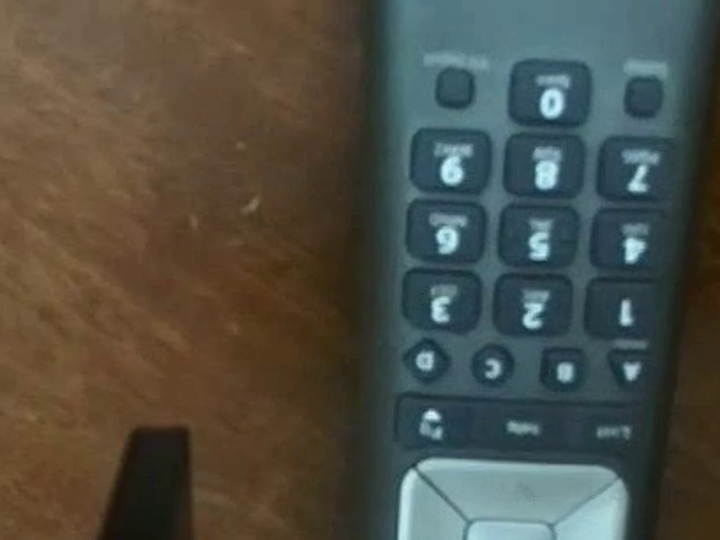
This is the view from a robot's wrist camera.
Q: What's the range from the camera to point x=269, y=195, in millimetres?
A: 206 mm from the camera.
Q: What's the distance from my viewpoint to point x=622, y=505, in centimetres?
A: 19.6 cm.
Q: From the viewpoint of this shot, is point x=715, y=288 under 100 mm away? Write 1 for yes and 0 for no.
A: 0
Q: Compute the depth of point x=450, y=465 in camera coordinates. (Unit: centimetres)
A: 19.4 cm, roughly.
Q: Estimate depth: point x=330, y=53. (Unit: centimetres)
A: Around 20.2 cm.
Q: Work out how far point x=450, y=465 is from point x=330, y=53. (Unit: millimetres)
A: Close to 66 mm.
